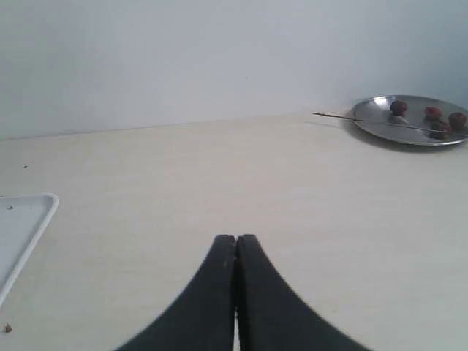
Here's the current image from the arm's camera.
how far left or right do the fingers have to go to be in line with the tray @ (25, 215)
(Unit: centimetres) left: 26.7 cm
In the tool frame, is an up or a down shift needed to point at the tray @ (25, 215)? down
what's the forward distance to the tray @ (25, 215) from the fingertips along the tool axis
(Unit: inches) roughly 12.6 in
